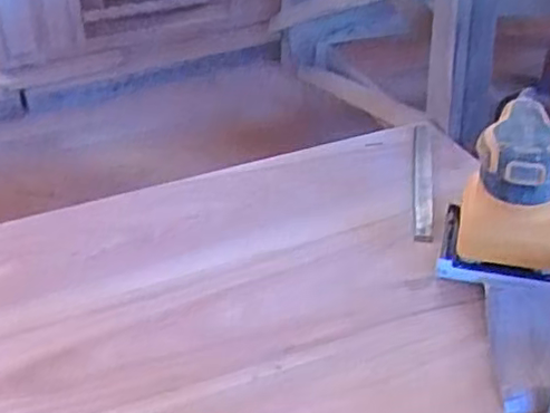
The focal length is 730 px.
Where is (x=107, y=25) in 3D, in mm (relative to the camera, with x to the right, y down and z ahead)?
(-590, -639, 2536)

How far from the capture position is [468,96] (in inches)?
54.97

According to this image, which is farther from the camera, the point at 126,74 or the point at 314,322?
the point at 126,74

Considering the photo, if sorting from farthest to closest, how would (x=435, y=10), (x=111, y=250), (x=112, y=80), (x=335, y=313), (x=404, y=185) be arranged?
(x=112, y=80) → (x=435, y=10) → (x=404, y=185) → (x=111, y=250) → (x=335, y=313)

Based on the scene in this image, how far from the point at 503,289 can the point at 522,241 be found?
0.044 m

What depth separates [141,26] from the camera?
248.5cm

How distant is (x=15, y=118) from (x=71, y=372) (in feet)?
5.772

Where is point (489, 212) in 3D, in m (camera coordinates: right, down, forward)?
(0.186, 0.005, 0.639)

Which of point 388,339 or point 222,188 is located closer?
point 388,339

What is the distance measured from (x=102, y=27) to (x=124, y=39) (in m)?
0.282

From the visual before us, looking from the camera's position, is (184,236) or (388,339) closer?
(388,339)

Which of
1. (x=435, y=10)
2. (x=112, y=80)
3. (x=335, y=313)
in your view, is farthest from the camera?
(x=112, y=80)

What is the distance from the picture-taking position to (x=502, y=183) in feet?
2.006

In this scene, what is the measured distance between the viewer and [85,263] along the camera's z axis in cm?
70.1

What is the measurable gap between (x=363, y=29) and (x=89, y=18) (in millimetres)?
1146

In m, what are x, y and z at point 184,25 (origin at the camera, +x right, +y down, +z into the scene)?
(-0.296, -0.594, 2.360)

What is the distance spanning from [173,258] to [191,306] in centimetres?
7.2

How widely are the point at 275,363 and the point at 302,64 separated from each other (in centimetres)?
147.9

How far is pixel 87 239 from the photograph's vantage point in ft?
2.380

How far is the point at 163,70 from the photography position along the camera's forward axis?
222.7cm

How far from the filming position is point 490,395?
0.554 metres

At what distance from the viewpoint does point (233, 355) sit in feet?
1.956

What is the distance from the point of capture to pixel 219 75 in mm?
2309
